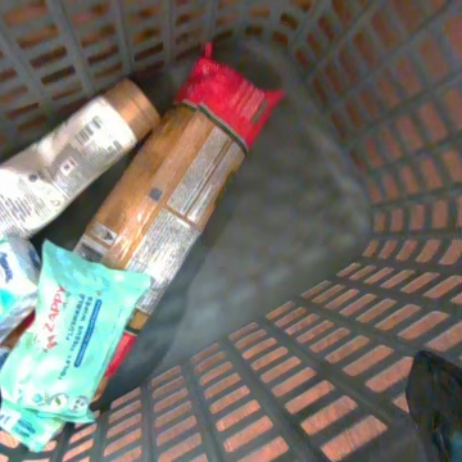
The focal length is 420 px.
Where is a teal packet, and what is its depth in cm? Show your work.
Position in the image: (60, 354)
Edge pixels: (46, 413), (97, 264)
Size in pixels = √((97 − 46)² + (413 − 264)²) = 157 px
Real size ≈ 11.0 cm
Depth = focal length × real size ÷ size in pixels = 420 × 11.0 ÷ 157 = 29.4 cm
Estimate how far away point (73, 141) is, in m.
0.32
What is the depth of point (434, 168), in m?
0.29
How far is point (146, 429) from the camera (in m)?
0.27
